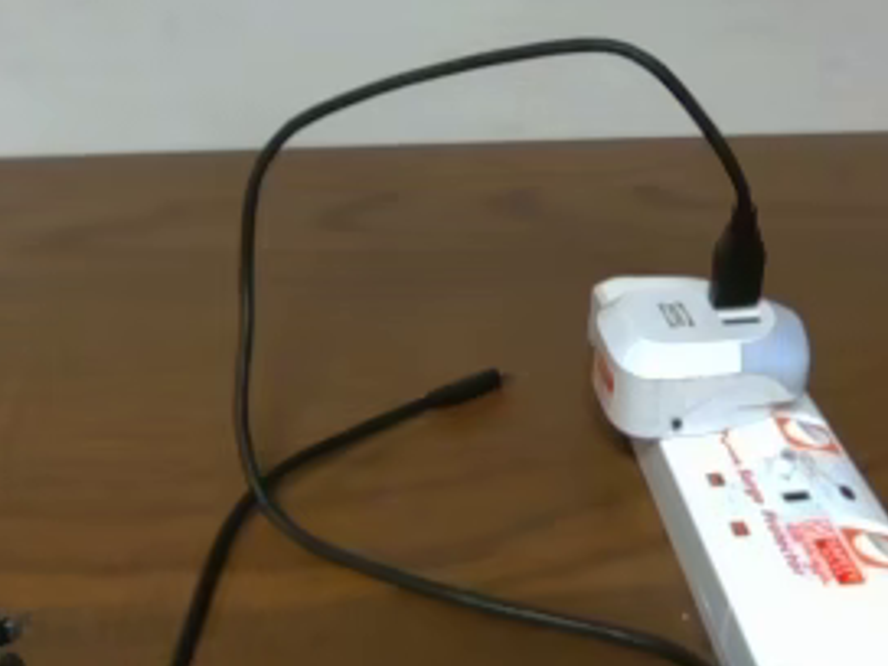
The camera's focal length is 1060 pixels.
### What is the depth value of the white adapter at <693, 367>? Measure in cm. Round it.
~34 cm

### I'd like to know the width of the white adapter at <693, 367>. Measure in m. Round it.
~0.07 m

